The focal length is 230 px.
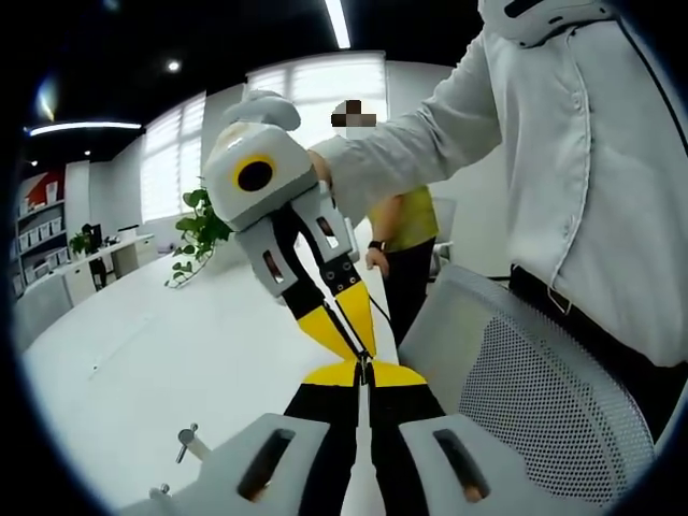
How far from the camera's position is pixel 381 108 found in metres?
2.02

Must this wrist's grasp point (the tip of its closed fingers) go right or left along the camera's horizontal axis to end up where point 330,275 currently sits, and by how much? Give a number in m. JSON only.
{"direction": "left", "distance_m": 0.023}

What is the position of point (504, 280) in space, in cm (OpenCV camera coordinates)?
(166.1, 20.8, 224.1)

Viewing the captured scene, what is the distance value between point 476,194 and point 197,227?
2273 millimetres

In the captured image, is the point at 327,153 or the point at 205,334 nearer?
the point at 327,153

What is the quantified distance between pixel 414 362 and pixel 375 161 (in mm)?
283

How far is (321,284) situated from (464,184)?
6.434ft

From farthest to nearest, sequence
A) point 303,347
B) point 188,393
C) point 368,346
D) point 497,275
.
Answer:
point 497,275 → point 303,347 → point 188,393 → point 368,346

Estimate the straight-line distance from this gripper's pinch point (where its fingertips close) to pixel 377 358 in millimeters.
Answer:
230

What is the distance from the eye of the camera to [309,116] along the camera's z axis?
2074mm

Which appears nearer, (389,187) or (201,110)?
(389,187)

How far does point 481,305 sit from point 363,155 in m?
0.22

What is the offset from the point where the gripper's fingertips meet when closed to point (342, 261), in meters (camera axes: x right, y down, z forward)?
(-0.015, -0.059, 0.033)

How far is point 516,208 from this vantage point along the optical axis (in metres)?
0.19

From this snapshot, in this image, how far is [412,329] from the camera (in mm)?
342

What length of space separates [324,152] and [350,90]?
8.131 feet

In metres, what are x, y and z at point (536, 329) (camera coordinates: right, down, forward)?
(0.164, 0.063, 0.157)

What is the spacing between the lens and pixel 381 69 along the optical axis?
1883mm

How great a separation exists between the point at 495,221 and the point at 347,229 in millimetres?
2413

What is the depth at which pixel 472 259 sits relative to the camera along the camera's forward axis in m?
2.21

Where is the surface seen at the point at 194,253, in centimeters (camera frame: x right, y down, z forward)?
(-56.7, -3.0, 62.2)

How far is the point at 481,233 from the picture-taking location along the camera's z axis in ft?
6.95

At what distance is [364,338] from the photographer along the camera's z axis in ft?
0.45

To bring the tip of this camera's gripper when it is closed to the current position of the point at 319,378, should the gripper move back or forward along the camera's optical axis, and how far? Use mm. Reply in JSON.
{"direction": "back", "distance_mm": 31}

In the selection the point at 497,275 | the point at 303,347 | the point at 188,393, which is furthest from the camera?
the point at 497,275

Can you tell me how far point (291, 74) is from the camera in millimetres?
1910

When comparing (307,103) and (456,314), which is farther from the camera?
(307,103)
